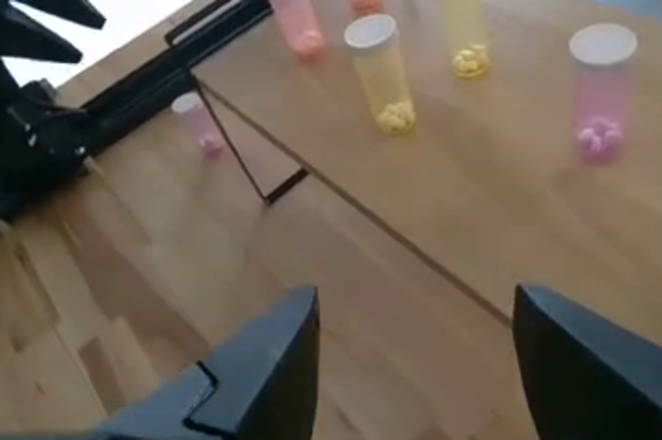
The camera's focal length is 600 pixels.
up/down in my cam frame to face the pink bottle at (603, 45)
In the wrist camera frame, the gripper points at the pink bottle at (603, 45) by going up.
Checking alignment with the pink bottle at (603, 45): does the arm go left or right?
With respect to the fingers, the pink bottle at (603, 45) is located on the right.
